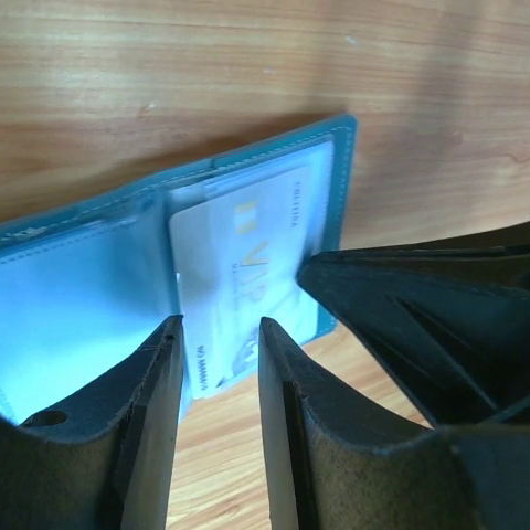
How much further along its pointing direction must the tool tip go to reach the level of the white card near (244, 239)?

About 0.030 meters.

